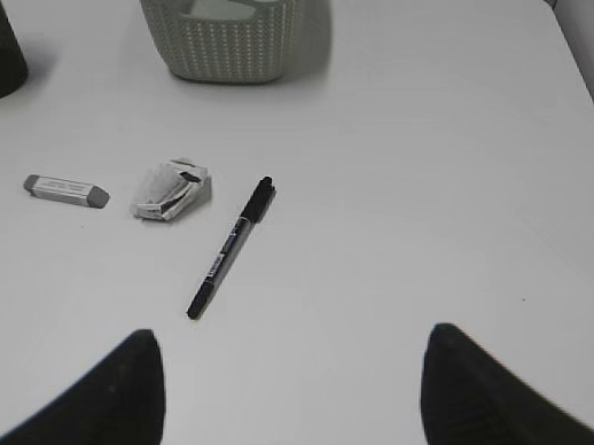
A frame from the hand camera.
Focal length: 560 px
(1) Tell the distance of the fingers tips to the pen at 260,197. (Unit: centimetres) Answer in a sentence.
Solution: Distance from the claw tips to the pen at 260,197 is estimated at 33.6 centimeters.
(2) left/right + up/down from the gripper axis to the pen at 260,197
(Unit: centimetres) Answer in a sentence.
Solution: In the gripper's own frame, pointing the fingers straight at the pen at 260,197 calls for a shift of 2.3 centimeters to the left and 7.1 centimeters down.
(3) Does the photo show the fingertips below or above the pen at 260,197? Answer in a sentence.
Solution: In the photo, the fingertips are below the pen at 260,197.
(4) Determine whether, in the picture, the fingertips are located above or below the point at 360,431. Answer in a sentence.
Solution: The fingertips appear above the point at 360,431 in the picture.
